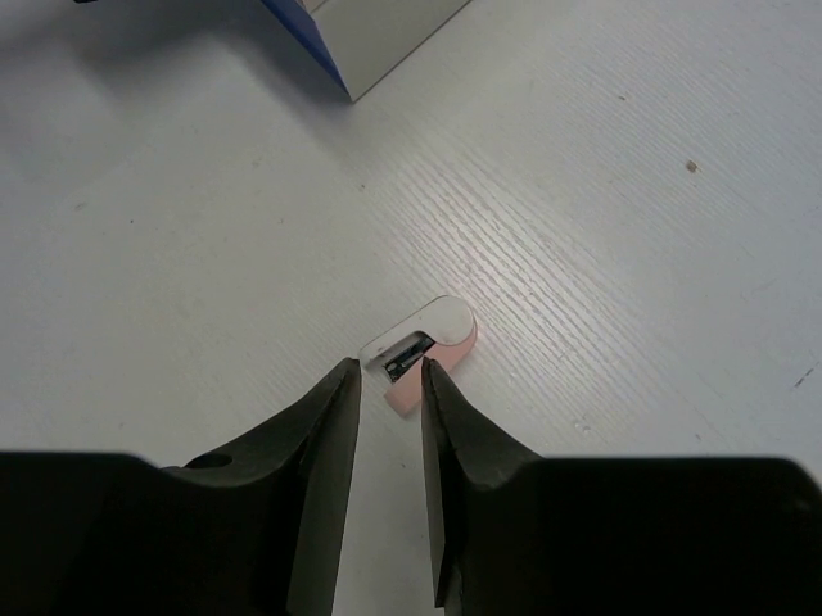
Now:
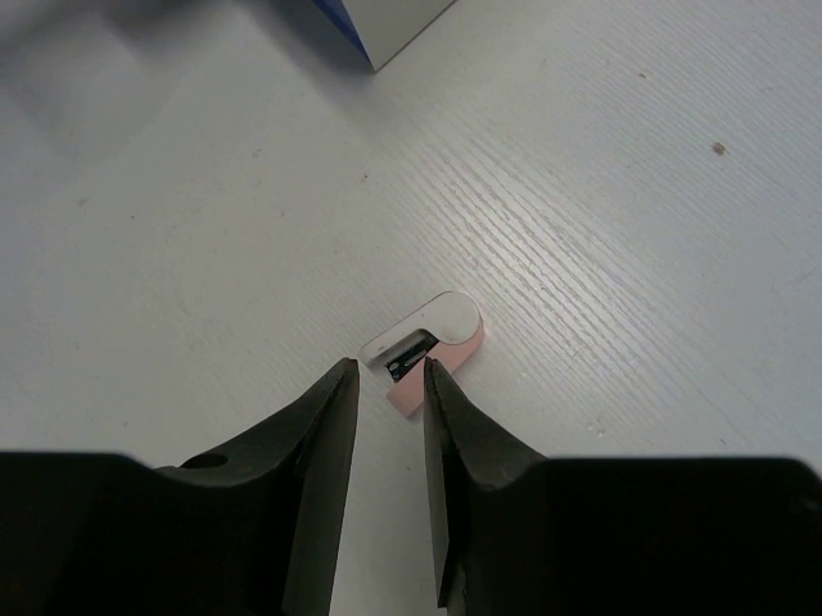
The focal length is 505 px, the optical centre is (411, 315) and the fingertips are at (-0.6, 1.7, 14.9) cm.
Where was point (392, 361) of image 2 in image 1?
[390, 362]
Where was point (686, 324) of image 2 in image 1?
[664, 327]
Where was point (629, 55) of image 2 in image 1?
[610, 79]
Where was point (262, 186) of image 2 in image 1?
[261, 194]
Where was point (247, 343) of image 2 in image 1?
[246, 345]
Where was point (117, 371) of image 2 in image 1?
[114, 373]
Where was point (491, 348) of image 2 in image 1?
[483, 350]
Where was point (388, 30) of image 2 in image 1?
[368, 60]
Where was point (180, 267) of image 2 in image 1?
[179, 271]
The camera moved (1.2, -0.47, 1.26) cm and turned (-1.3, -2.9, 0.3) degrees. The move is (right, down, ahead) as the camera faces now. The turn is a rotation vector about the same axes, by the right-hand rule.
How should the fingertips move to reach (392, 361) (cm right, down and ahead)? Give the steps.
Match in image 1: (390, 362)
Lens distortion: small
Corrected for the turn = (390, 362) rotated by (1.3, 2.9, -0.3) degrees = (416, 350)
Disparity in x = 416 − 392 = 24 px
Pixels from centre = 416 − 411 = 5 px
Depth = (focal length × move right − pixels from centre × move ahead) ÷ disparity = (505 × 1.2 − 5 × 1.26) ÷ 24 = (606 − 6.3) ÷ 24 = 599.7 ÷ 24 = 25.0 cm
Right of the camera = (x − centre x) × depth ÷ focal length = (392 − 411) × 25.0 ÷ 505 = -0.9 cm
Down from the camera = (y − centre y) × depth ÷ focal length = (361 − 315) × 25.0 ÷ 505 = 2.3 cm
Offset = (right, down, depth) − fingertips = (-0.9, 2.3, 25.0) − (-0.6, 1.7, 14.9) = (-0.3, 0.6, 10.1) cm
Is that point where the fingertips would close? no
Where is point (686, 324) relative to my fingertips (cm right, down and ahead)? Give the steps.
Match in image 1: (664, 327)
Lens distortion: small, but there's too little parallax to triangulate reliably
Depth by eye ≈ 25.3 cm
Right of the camera = (x − centre x) × depth ÷ focal length = (686 − 411) × 25.3 ÷ 505 = 13.8 cm
Down from the camera = (y − centre y) × depth ÷ focal length = (324 − 315) × 25.3 ÷ 505 = 0.5 cm
Offset = (right, down, depth) − fingertips = (13.8, 0.5, 25.3) − (-0.6, 1.7, 14.9) = (14.4, -1.2, 10.4) cm
Is that point where the fingertips would close? no
